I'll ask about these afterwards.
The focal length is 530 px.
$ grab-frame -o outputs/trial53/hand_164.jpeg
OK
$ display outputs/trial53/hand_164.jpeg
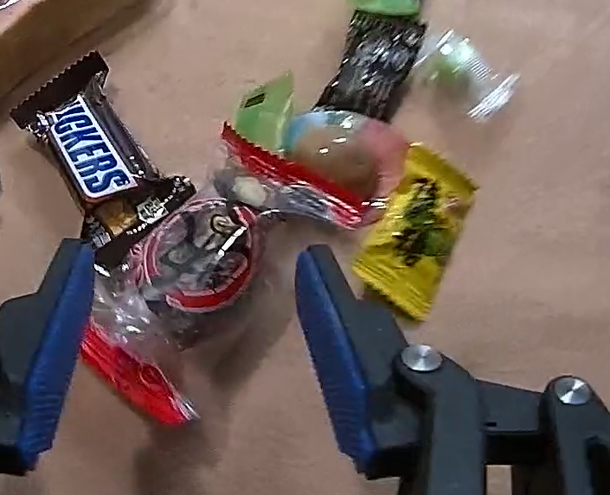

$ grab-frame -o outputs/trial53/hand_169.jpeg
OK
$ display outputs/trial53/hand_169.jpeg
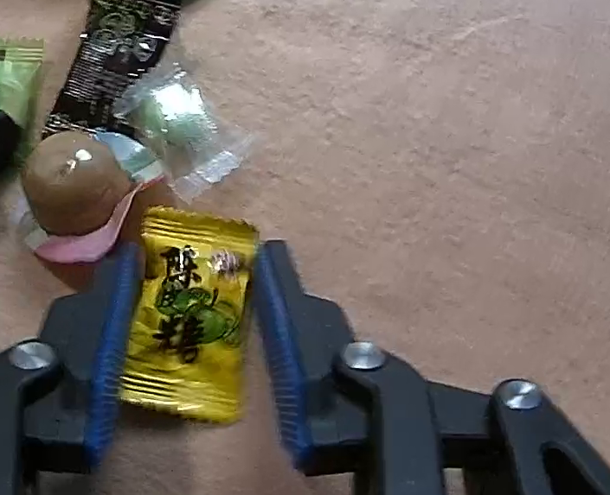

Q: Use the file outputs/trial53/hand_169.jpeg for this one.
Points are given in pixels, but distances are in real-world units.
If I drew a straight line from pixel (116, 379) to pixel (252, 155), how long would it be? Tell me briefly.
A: Somewhere around 7.8 cm.
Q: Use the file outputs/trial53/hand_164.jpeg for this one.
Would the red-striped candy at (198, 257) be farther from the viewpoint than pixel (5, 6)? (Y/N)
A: N
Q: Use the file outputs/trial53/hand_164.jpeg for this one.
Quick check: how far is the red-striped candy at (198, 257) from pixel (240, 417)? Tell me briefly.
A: Best guess: 5.2 cm.
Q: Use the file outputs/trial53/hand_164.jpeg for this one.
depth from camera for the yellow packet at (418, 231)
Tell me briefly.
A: Estimated at 15.7 cm.
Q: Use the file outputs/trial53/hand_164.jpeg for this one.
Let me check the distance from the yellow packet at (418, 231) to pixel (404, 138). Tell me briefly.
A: Around 3.2 cm, point to point.
